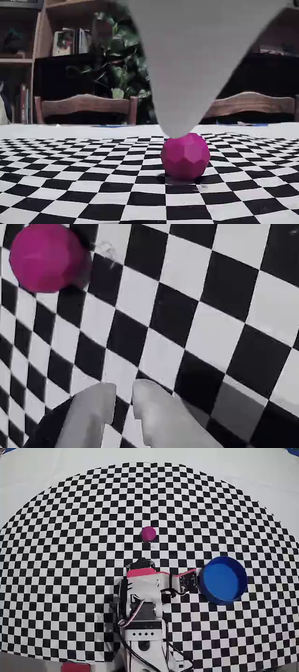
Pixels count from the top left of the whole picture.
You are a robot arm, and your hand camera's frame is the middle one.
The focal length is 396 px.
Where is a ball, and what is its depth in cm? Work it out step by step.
Location: (48, 255)
Edge pixels: (14, 274), (78, 239)
Apparent size = sqrt((78 - 14)^2 + (274 - 239)^2) = 73 px
True size ≈ 3.3 cm
Depth = focal length * true size / apparent size = 396 * 3.3 / 73 = 17.9 cm
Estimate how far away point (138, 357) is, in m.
0.170
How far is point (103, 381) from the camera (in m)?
0.190
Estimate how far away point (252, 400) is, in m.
0.131
